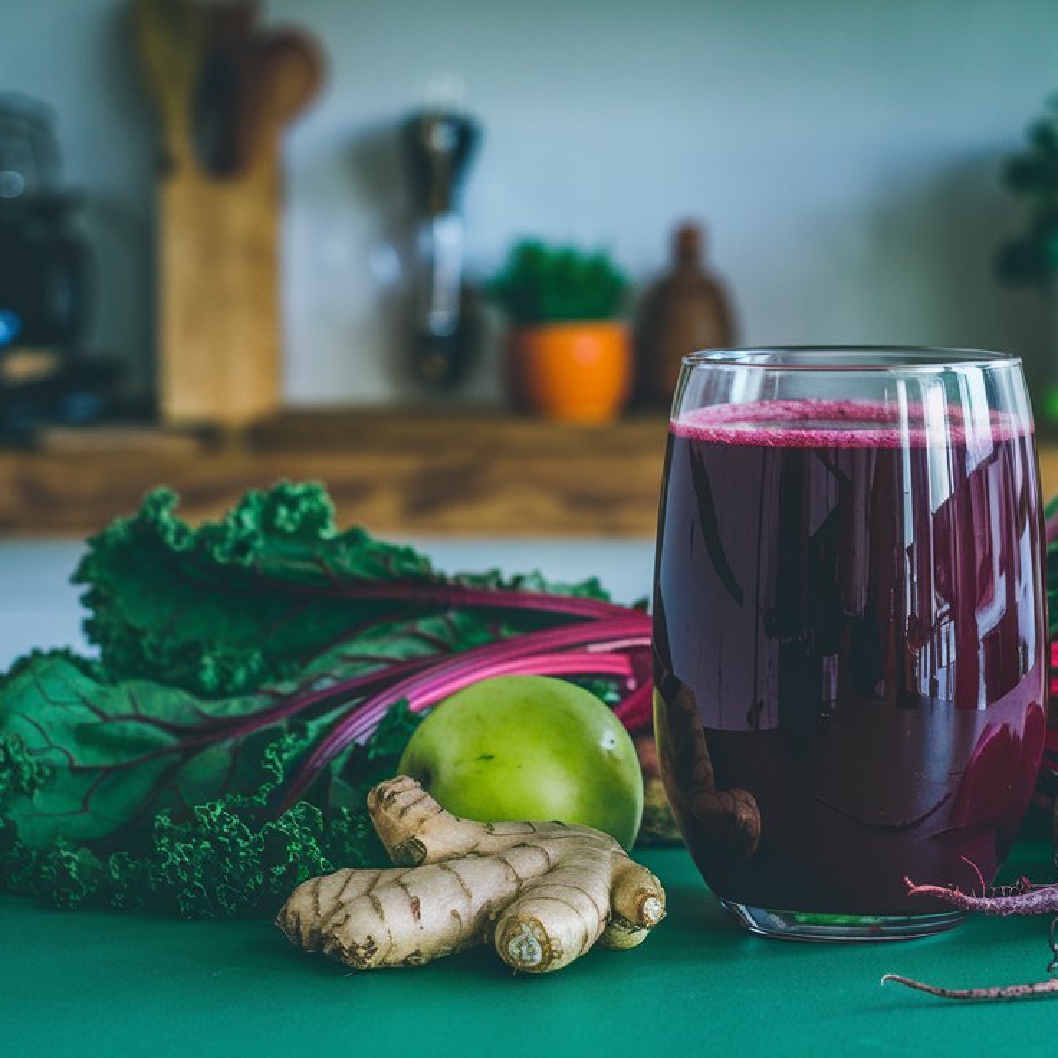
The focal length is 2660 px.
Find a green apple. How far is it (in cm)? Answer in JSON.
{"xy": [529, 756], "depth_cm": 61.3}
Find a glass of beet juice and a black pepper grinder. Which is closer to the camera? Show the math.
Glass of beet juice: at (850, 633), depth ≈ 56.3 cm
Black pepper grinder: at (443, 247), depth ≈ 169.1 cm
Depths: 56.3 < 169.1
Answer: glass of beet juice
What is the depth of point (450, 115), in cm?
166.8
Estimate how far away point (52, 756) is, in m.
0.627
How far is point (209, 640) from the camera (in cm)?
69.0
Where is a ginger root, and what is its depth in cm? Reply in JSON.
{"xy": [473, 893], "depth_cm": 56.0}
